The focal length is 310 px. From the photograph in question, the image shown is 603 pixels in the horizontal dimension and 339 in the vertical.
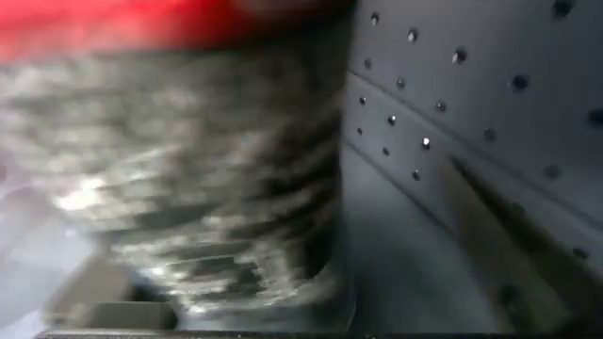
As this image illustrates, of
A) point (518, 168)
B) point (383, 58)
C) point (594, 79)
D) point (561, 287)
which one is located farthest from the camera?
point (383, 58)

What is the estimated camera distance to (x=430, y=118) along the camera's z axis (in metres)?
0.16

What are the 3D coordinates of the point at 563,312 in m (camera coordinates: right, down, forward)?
(0.056, 0.030, 0.065)

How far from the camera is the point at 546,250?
0.247 ft

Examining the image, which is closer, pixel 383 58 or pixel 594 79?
pixel 594 79

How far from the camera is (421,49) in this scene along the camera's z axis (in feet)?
0.47

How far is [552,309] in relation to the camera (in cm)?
6.8

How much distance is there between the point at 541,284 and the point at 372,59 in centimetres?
13.7

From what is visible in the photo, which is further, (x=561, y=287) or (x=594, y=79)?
(x=594, y=79)

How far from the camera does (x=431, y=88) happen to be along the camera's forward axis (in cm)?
14.8

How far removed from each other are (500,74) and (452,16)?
31mm

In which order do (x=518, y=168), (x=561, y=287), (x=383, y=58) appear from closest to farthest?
(x=561, y=287), (x=518, y=168), (x=383, y=58)

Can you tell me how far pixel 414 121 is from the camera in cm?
16.6

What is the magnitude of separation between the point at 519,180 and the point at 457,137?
32 mm

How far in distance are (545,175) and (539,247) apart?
6.0cm

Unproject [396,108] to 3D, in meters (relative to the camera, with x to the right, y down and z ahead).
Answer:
(0.054, -0.035, 0.174)

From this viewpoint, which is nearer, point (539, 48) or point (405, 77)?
point (539, 48)

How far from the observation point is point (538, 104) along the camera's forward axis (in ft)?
0.37

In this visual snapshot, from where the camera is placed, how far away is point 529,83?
11.1 centimetres

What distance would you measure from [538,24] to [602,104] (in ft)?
0.11

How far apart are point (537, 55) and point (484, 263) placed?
0.07 meters

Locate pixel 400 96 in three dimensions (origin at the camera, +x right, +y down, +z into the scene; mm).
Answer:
(55, -40, 167)

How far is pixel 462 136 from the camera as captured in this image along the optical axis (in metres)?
0.14
